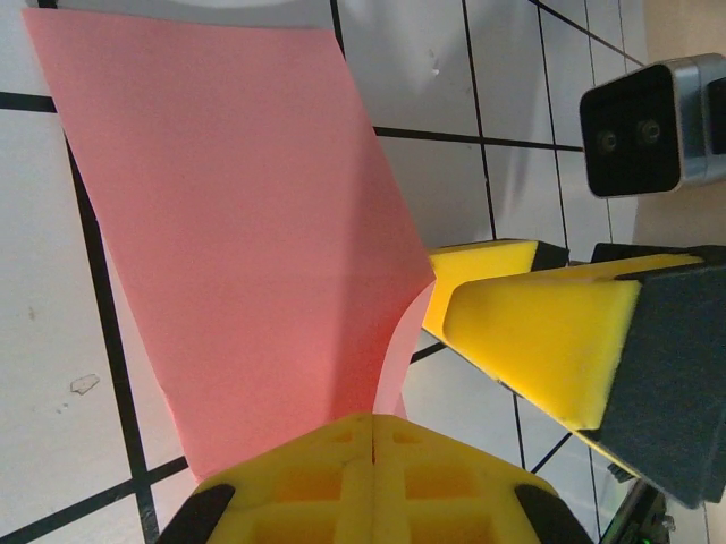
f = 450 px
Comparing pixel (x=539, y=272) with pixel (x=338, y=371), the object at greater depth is pixel (x=338, y=371).
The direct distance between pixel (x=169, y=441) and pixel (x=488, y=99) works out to 23.5 cm.
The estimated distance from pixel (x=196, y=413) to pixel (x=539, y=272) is 10.2 cm.
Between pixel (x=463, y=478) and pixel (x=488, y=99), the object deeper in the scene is pixel (x=488, y=99).
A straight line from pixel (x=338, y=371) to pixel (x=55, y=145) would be 10.3 cm long.
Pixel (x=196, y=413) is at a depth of 12.9 cm.
